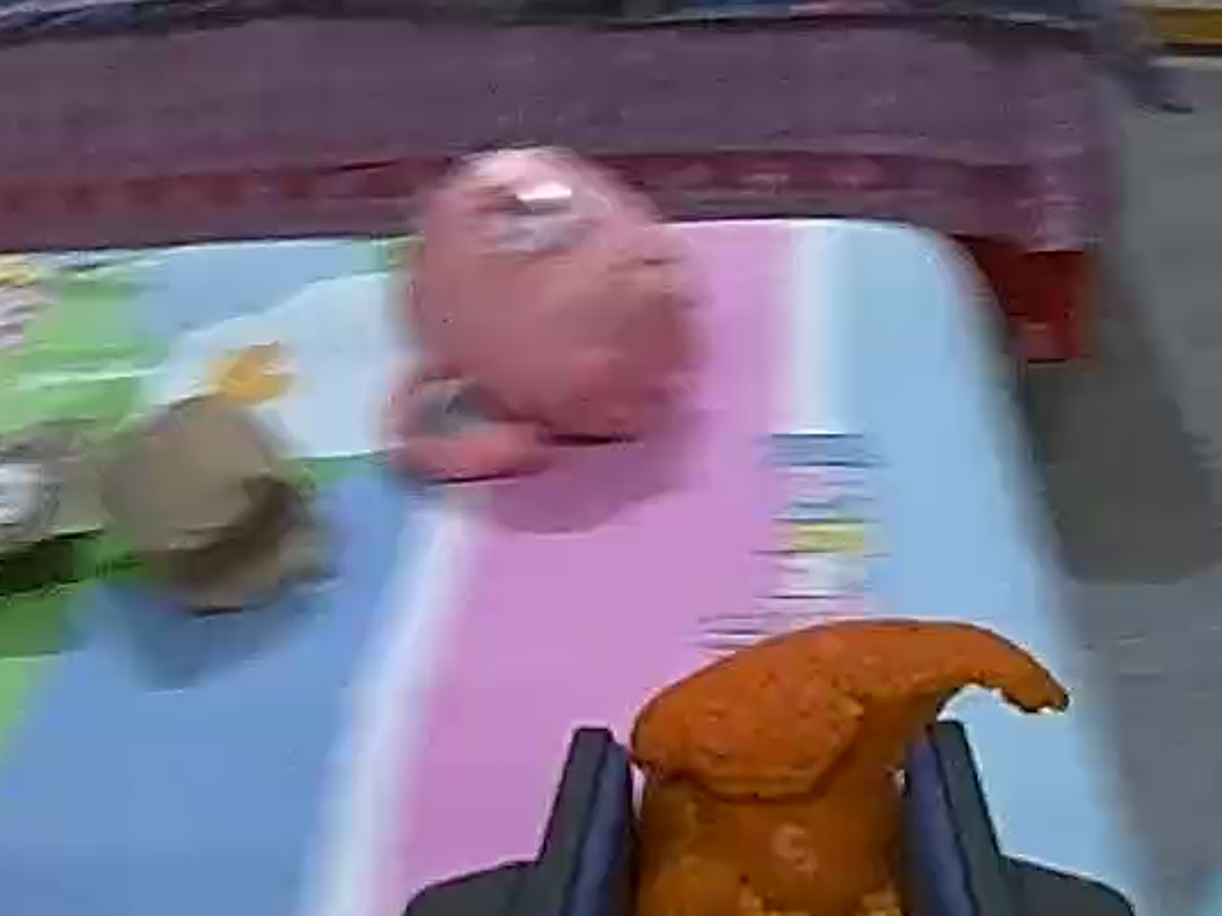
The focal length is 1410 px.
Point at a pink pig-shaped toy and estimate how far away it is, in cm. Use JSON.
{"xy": [544, 293], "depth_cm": 39.6}
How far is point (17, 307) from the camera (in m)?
0.498
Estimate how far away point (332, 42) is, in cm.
113.4
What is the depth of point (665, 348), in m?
0.418
